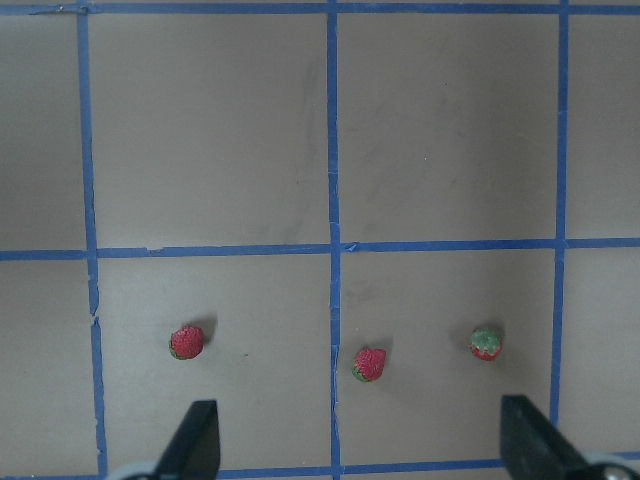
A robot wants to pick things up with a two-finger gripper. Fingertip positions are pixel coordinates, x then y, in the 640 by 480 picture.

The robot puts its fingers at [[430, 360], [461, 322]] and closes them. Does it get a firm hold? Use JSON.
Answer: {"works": false, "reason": "misses"}

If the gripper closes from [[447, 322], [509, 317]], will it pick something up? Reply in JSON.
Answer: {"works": false, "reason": "misses"}

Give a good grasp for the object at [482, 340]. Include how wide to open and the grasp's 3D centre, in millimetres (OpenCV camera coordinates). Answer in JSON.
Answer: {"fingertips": [[465, 360], [496, 322]], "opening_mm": 51, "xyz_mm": [166, 104, 483]}

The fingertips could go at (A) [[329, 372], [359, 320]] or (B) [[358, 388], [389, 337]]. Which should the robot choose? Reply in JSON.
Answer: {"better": "B", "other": "misses"}

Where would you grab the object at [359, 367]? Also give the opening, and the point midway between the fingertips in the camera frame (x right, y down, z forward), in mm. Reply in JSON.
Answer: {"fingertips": [[342, 371], [394, 349]], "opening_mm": 58, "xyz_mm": [48, 123, 480]}

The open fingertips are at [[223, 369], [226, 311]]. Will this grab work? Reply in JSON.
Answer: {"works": false, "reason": "misses"}

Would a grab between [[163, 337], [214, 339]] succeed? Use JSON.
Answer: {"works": true}

